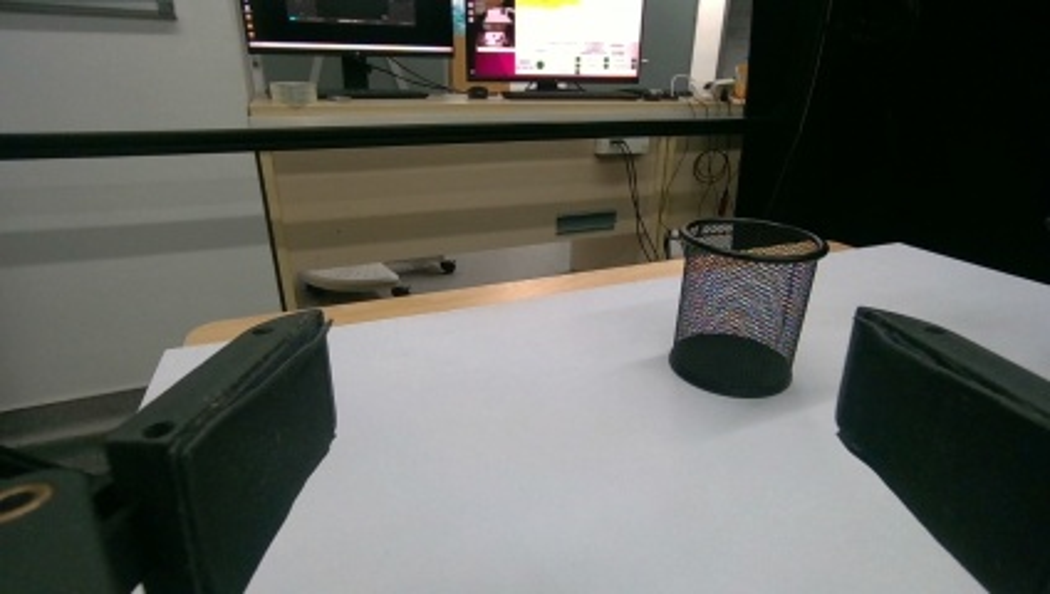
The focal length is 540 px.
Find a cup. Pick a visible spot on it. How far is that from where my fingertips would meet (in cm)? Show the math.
Where the fingertips would meet: pixel (572, 332), depth ≈ 11.4 cm
Cup: pixel (754, 256), depth ≈ 31.0 cm
Ahead = object depth - fingertip depth = 31.0 - 11.4 = 19.6 cm
Right of the fingertips ≈ 12.2 cm
Down from the fingertips ≈ -3.1 cm
Straight-line distance = √(ahead² + right² + down²) = √(19.6² + 12.2² + (-3.1)²) = 23.3 cm
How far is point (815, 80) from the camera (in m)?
1.374
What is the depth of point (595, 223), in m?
1.719
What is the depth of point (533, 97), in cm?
169.8
